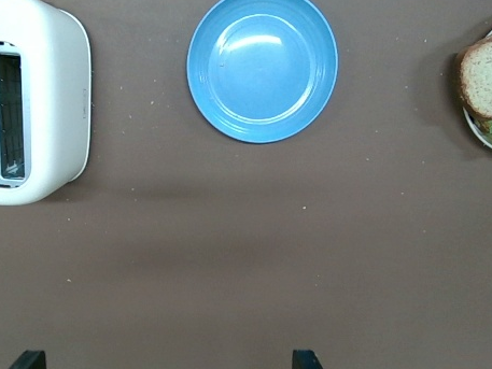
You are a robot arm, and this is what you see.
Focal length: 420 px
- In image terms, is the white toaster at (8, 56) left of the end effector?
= Yes.
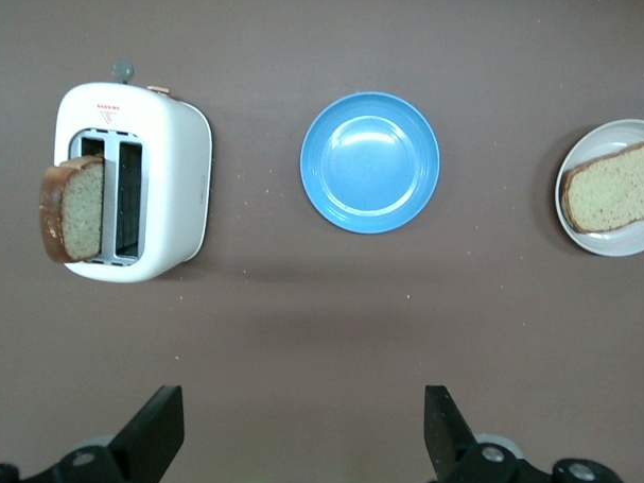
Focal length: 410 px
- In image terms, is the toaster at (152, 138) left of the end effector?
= Yes.
